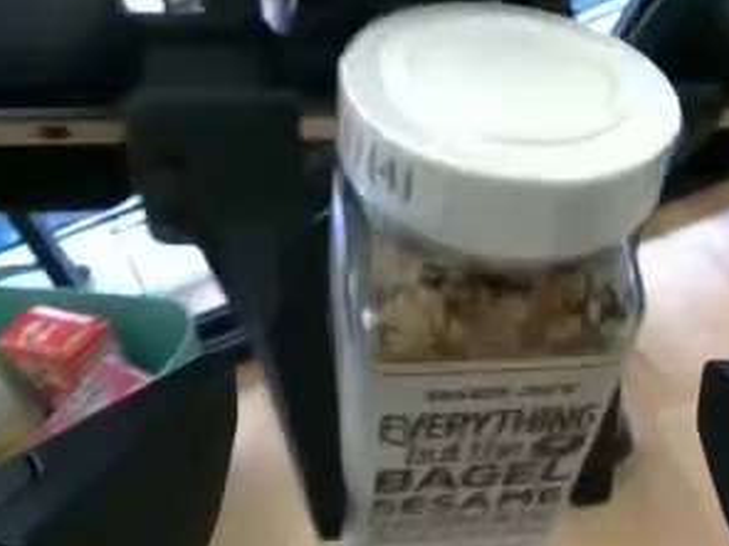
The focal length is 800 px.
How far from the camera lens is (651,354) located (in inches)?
20.36

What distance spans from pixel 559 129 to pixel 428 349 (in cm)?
3.3

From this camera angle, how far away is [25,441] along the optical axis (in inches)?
22.93

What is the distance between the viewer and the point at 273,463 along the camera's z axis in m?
0.568

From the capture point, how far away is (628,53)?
108 mm

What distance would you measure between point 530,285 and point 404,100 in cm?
2.9

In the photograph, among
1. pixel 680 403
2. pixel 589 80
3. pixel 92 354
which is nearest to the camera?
pixel 589 80

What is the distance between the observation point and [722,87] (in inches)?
6.34

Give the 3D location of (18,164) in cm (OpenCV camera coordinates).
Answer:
(-6.6, -2.1, 15.4)

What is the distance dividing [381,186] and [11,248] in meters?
3.301

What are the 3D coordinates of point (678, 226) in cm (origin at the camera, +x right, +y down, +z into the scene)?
(24.7, -3.7, 61.9)

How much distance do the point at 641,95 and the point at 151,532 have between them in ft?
0.256

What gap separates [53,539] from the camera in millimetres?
63

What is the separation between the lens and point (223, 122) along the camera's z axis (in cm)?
13.5

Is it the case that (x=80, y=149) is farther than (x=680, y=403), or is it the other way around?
(x=680, y=403)

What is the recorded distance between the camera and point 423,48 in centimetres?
10.6

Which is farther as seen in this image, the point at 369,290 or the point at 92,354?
the point at 92,354
